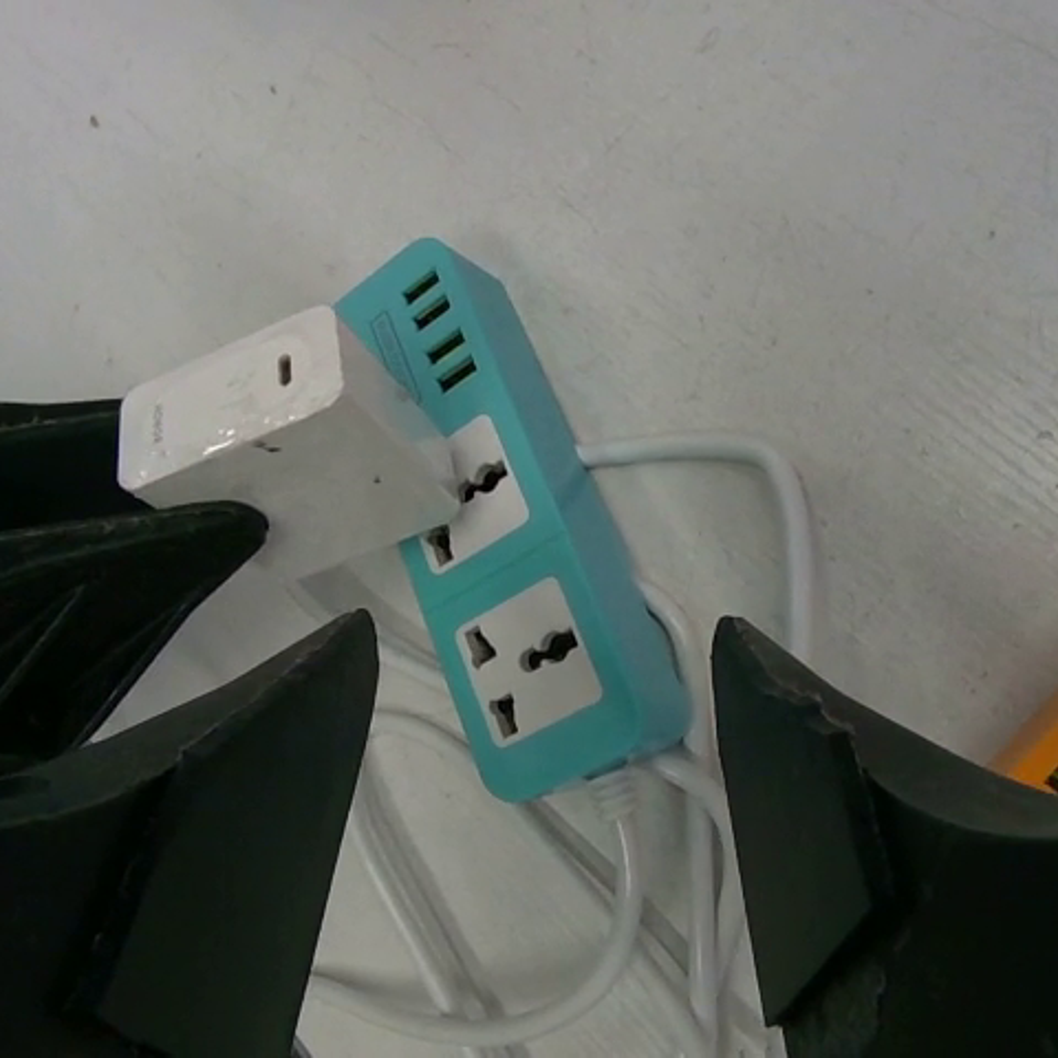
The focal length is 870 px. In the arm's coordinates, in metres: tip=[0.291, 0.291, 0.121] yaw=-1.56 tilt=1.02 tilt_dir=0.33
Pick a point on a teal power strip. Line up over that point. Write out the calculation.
Teal power strip: pixel (549, 649)
Where the gripper would land: (724, 621)
Gap right in the picture ≈ -0.032 m
Gap up in the picture ≈ -0.007 m
Picture right, in the arm's axes = (cos(yaw), sin(yaw)) = (cos(-1.56), sin(-1.56)) = (0.011, -1.000)
Picture up, in the arm's axes = (-sin(yaw), cos(yaw)) = (1.000, 0.011)
Move = gap right · picture right + gap up · picture up = -0.032 · (0.011, -1.000) + (-0.007) · (1.000, 0.011) = (-0.007, 0.032) m
Target = tip + move = (0.291, 0.291) + (-0.007, 0.032) = (0.284, 0.323) m
Distance to move = √((-0.007)² + 0.032²) = 0.033 m
Lined up already (within 0.02 m)? 0.033 ≥ 0.02, so no
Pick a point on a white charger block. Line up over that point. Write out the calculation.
White charger block: pixel (292, 424)
Where the gripper would land: (724, 621)
Gap right in the picture ≈ -0.056 m
Gap up in the picture ≈ 0.042 m
Picture right, in the arm's axes = (cos(yaw), sin(yaw)) = (cos(-1.56), sin(-1.56)) = (0.011, -1.000)
Picture up, in the arm's axes = (-sin(yaw), cos(yaw)) = (1.000, 0.011)
Move = gap right · picture right + gap up · picture up = -0.056 · (0.011, -1.000) + 0.042 · (1.000, 0.011) = (0.041, 0.056) m
Target = tip + move = (0.291, 0.291) + (0.041, 0.056) = (0.332, 0.347) m
Distance to move = √(0.041² + 0.056²) = 0.069 m
Lined up already (within 0.02 m)? 0.069 ≥ 0.02, so no
